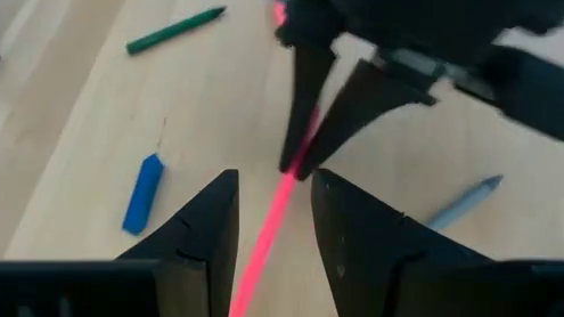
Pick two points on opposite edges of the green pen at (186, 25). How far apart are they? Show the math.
Actual size ≈ 8.8 cm
Opposite edges: (127, 51), (224, 9)
Apparent size = sqrt((224 - 127)^2 + (51 - 9)^2) = 106 px
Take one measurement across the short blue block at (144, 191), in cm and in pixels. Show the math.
Actual size ≈ 5.1 cm
Opposite edges: (131, 233), (156, 154)
Apparent size = sqrt((156 - 131)^2 + (233 - 154)^2) = 83 px
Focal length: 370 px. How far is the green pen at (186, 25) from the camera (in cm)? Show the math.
Distance = focal length * actual size / apparent size = 370 * 8.8 / 106 = 30.7 cm
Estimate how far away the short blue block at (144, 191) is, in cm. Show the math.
Distance = focal length * actual size / apparent size = 370 * 5.1 / 83 = 22.7 cm
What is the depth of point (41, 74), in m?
0.30
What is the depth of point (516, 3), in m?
0.11
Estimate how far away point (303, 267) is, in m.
0.22
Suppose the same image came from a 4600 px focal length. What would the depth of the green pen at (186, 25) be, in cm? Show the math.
Distance = focal length * actual size / apparent size = 4600 * 8.8 / 106 = 381.9 cm
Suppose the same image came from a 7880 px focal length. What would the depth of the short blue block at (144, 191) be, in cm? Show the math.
Distance = focal length * actual size / apparent size = 7880 * 5.1 / 83 = 484.2 cm
